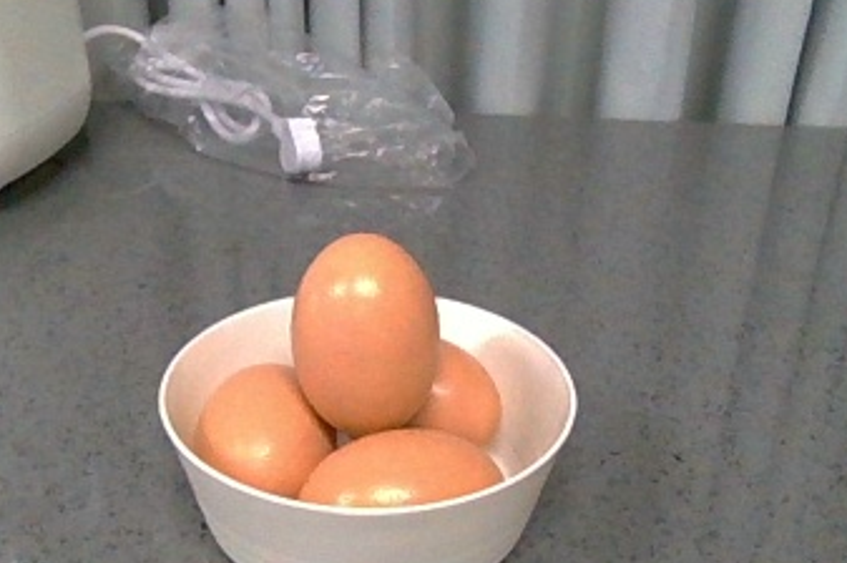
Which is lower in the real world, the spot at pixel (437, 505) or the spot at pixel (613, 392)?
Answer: spot at pixel (613, 392)
